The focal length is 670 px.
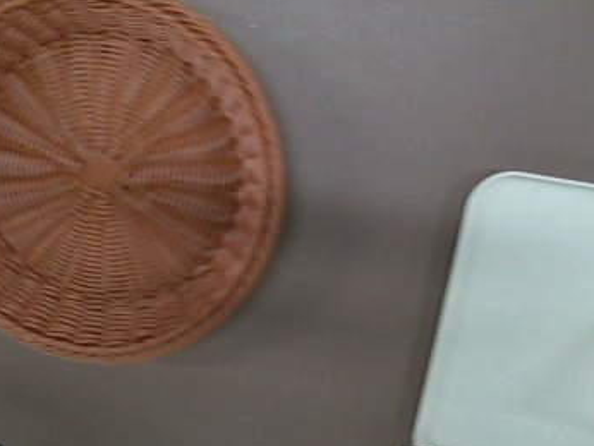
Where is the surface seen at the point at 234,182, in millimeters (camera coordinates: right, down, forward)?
(-50, -32, 527)

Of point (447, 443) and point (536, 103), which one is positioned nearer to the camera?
point (536, 103)

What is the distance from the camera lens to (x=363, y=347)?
570mm

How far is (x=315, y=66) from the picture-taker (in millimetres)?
522

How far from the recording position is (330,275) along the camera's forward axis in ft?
1.83

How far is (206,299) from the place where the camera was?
522mm

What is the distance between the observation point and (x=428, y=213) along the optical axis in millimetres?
543

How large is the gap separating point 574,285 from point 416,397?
0.16 meters

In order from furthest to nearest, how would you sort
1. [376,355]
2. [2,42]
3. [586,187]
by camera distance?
[376,355], [586,187], [2,42]

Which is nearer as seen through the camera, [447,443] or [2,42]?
[2,42]

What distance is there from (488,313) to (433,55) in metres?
0.21

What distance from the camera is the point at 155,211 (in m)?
0.54

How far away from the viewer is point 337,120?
0.53m

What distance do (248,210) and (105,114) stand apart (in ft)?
0.45

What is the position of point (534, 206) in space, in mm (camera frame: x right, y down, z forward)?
(187, -13, 537)

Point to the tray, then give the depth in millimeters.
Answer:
(529, 337), 560 millimeters

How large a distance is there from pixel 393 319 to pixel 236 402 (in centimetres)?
15.8

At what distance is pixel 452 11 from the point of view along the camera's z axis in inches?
20.08

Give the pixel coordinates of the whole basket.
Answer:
(93, 167)
